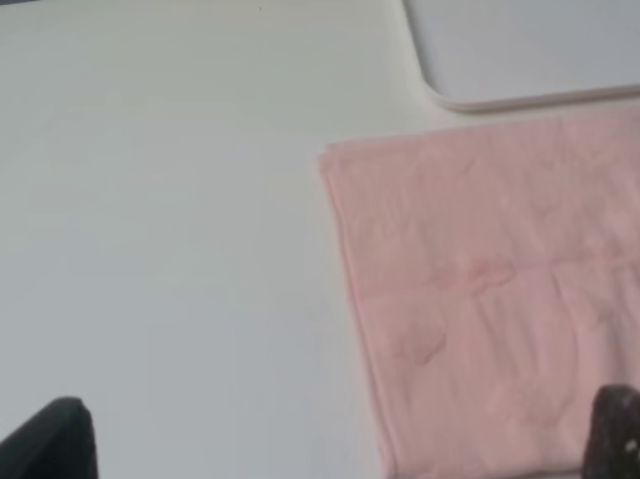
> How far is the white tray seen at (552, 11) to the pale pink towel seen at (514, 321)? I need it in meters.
around 0.29 m
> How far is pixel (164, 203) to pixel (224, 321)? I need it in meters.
around 0.10 m
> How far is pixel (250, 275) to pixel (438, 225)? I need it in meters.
around 0.12 m
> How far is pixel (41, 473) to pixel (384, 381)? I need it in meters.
around 0.33 m
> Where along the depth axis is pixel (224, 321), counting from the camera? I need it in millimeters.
around 437 mm
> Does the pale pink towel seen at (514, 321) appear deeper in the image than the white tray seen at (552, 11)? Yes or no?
no
